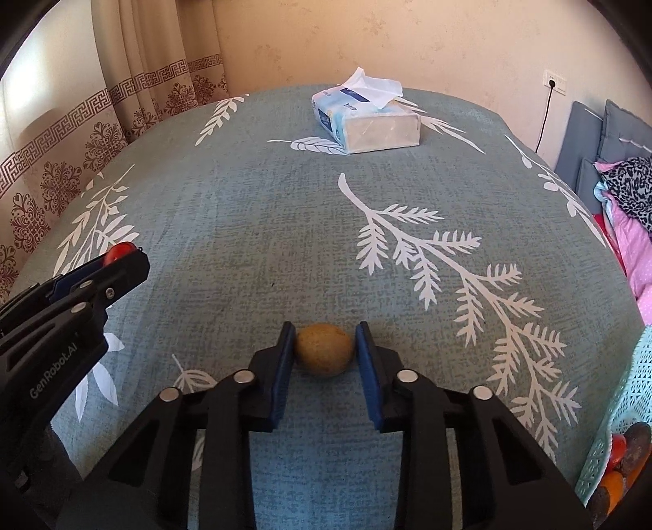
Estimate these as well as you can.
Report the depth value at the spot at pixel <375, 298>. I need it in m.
The camera is 0.142m from the spot at pixel <375, 298>.
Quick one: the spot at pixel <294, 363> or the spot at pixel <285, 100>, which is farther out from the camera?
The spot at pixel <285, 100>.
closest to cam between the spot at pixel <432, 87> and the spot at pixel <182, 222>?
the spot at pixel <182, 222>
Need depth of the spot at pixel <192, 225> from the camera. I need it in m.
0.197m from the camera.
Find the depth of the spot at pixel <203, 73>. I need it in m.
Approximately 0.700m.
